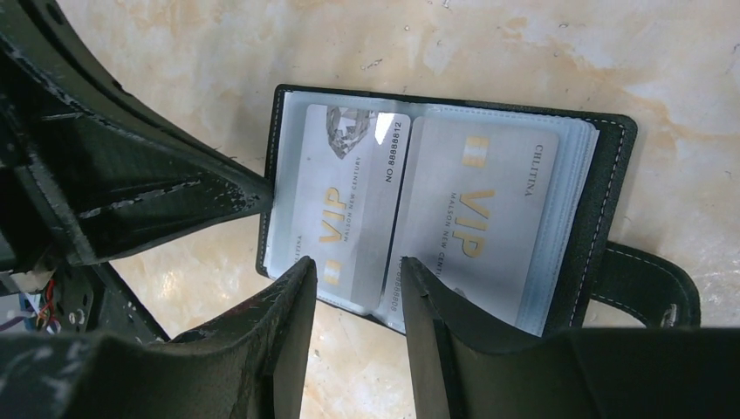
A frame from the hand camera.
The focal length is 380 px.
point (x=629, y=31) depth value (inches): 5
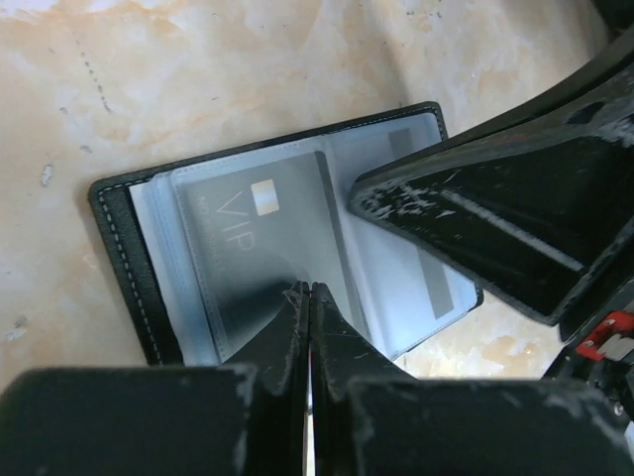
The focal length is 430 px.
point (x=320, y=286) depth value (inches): 6
